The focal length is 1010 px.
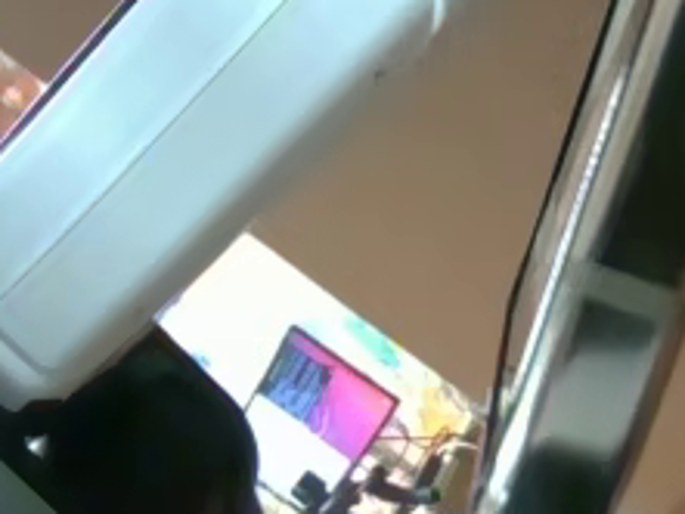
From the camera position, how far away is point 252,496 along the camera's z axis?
0.345 m

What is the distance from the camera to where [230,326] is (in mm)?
2327

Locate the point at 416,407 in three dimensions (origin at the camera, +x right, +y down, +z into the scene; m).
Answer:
(0.171, 0.330, 2.223)

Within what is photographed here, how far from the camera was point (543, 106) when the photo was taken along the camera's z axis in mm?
737

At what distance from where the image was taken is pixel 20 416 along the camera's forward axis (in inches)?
11.31

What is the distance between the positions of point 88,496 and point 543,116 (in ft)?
1.740

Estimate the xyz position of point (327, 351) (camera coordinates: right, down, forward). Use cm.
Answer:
(-2.3, 20.8, 226.4)

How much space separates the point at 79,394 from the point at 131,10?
0.118 meters

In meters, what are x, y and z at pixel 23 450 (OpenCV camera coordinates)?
(-0.080, 0.050, 0.281)

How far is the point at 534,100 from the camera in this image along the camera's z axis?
0.739m

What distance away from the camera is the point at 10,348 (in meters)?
0.279

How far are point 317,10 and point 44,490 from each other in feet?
0.469

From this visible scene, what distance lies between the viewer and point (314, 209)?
0.830 meters

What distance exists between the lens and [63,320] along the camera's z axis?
27.4cm

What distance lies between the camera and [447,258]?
2.632ft

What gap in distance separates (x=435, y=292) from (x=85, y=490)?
54.9cm
